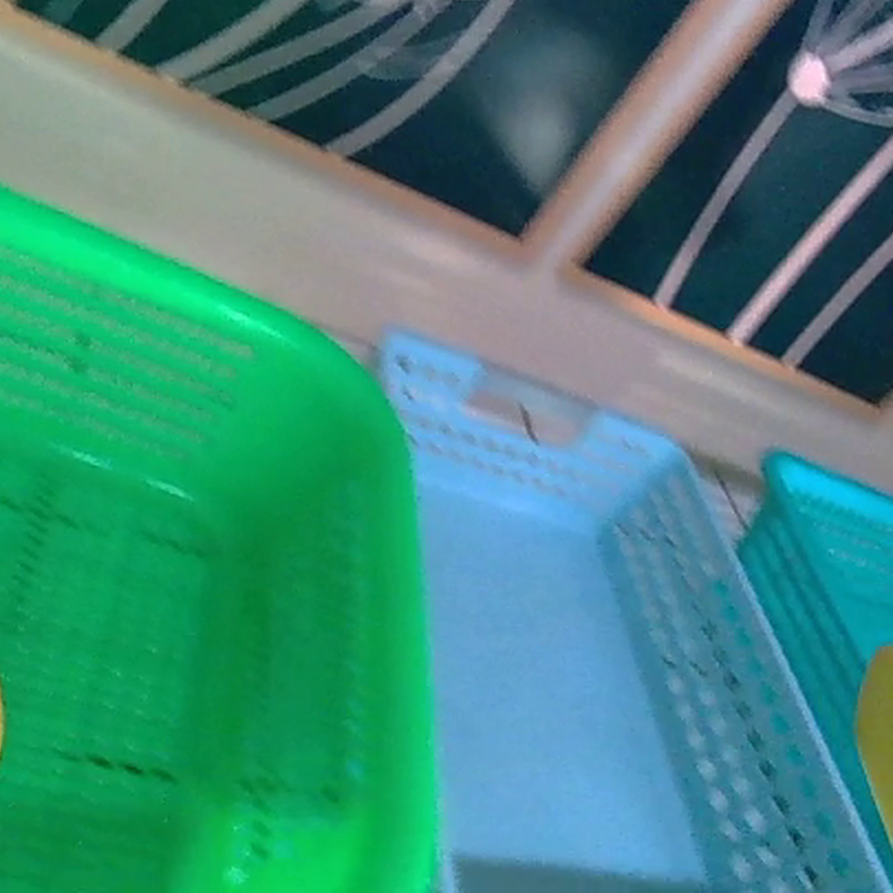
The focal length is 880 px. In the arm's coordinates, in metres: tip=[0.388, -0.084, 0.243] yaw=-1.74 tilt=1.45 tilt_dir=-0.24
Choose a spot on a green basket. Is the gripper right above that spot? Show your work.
Green basket: at (3, 428)
Spot straight below the gripper: below the image
Error right in the image ≈ -0.077 m
Error up in the image ≈ 0.231 m
Image right, in the arm's axes = (cos(yaw), sin(yaw)) = (cos(-1.74), sin(-1.74)) = (-0.168, -0.986)
Image up, in the arm's axes = (-sin(yaw), cos(yaw)) = (0.986, -0.168)
Move = error right × image right + error up × image up = -0.077 × (-0.168, -0.986) + 0.231 × (0.986, -0.168) = (0.241, 0.037) m
New position = tip + move = (0.388, -0.084) + (0.241, 0.037) = (0.629, -0.047) m
Distance to move = √(0.241² + 0.037²) = 0.244 m
Lined up (within 0.02 m)? 0.244 ≥ 0.02, so no
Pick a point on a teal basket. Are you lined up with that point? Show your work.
Teal basket: at (825, 594)
Spot straight below the gripper: below the image
Error right in the image ≈ 0.327 m
Error up in the image ≈ 0.257 m
Image right, in the arm's axes = (cos(yaw), sin(yaw)) = (cos(-1.74), sin(-1.74)) = (-0.168, -0.986)
Image up, in the arm's axes = (-sin(yaw), cos(yaw)) = (0.986, -0.168)
Move = error right × image right + error up × image up = 0.327 × (-0.168, -0.986) + 0.257 × (0.986, -0.168) = (0.198, -0.366) m
New position = tip + move = (0.388, -0.084) + (0.198, -0.366) = (0.586, -0.450) m
Distance to move = √(0.198² + (-0.366)²) = 0.416 m
Lined up (within 0.02 m)? 0.416 ≥ 0.02, so no
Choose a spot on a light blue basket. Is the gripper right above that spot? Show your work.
Light blue basket: at (629, 739)
Spot straight below the gripper: below the image
Error right in the image ≈ 0.255 m
Error up in the image ≈ 0.200 m
Image right, in the arm's axes = (cos(yaw), sin(yaw)) = (cos(-1.74), sin(-1.74)) = (-0.168, -0.986)
Image up, in the arm's axes = (-sin(yaw), cos(yaw)) = (0.986, -0.168)
Move = error right × image right + error up × image up = 0.255 × (-0.168, -0.986) + 0.200 × (0.986, -0.168) = (0.154, -0.285) m
New position = tip + move = (0.388, -0.084) + (0.154, -0.285) = (0.542, -0.369) m
Distance to move = √(0.154² + (-0.285)²) = 0.324 m
Lined up (within 0.02 m)? 0.324 ≥ 0.02, so no
